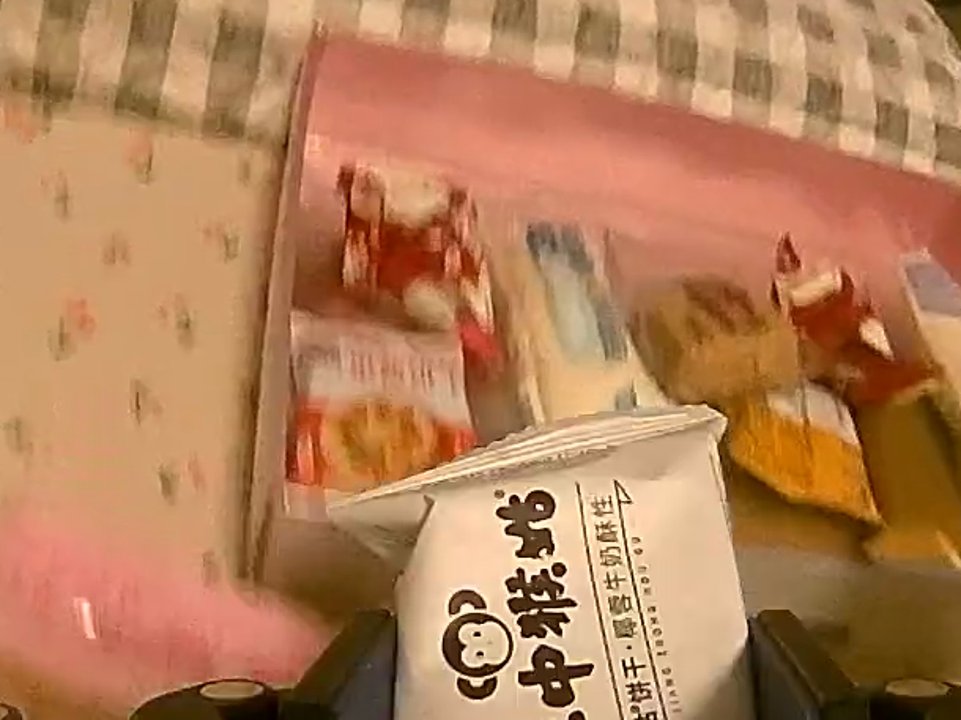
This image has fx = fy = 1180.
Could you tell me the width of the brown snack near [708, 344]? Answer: 4 centimetres
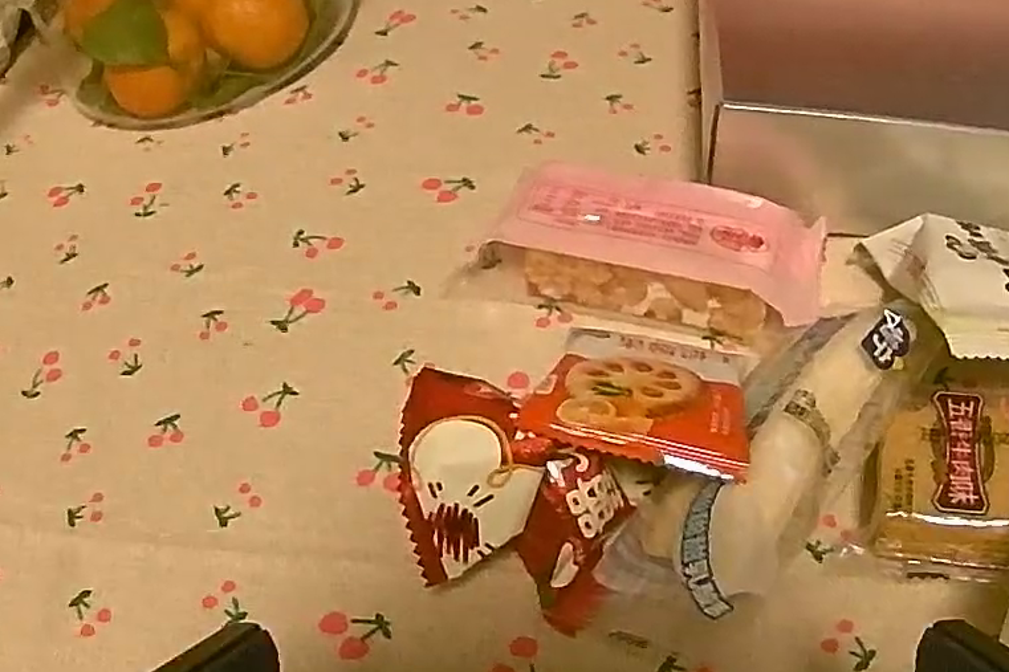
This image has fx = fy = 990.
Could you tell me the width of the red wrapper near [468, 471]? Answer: 3 centimetres
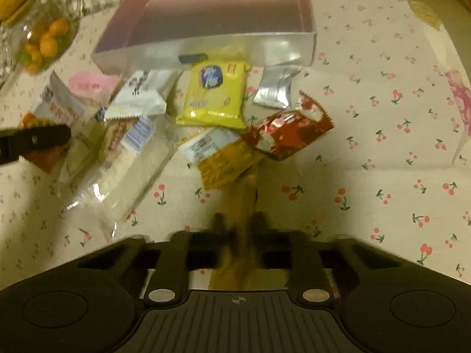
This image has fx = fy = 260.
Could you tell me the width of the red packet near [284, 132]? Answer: 4 centimetres
